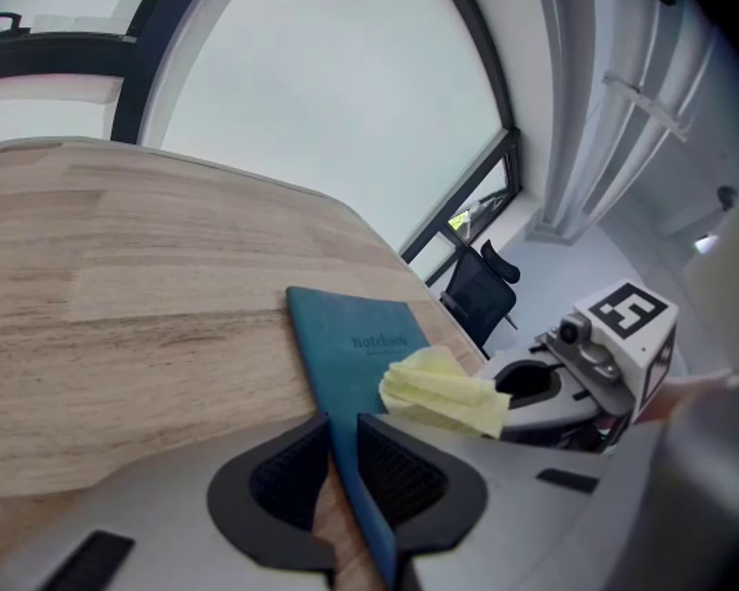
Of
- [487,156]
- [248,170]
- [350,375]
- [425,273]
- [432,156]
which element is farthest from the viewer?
[425,273]

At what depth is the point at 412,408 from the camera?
0.12m

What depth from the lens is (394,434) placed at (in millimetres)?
81

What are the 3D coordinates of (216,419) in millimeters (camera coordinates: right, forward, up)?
(-68, 69, -56)

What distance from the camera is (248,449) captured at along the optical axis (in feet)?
0.19

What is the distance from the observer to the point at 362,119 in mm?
721

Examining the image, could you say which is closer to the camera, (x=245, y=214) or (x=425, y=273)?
(x=245, y=214)

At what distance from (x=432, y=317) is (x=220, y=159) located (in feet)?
2.64

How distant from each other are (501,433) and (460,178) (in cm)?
164.2

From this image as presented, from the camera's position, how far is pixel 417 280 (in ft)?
1.45

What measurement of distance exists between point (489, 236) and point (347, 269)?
2298 mm

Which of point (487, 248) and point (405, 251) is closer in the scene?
point (487, 248)

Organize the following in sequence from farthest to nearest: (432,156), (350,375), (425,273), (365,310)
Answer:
(425,273)
(432,156)
(365,310)
(350,375)

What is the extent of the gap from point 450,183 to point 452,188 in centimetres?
5.1

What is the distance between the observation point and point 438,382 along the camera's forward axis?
0.12 metres

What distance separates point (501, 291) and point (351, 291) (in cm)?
134.4

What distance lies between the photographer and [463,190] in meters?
1.37

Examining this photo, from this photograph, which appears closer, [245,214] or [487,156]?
[245,214]

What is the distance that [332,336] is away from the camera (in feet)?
0.47

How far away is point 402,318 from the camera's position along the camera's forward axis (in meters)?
0.22

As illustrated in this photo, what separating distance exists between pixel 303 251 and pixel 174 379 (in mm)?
185

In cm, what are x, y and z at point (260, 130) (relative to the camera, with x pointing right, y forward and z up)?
(-34.5, 55.0, 57.2)

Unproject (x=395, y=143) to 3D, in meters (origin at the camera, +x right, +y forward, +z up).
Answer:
(0.141, 0.898, 0.726)
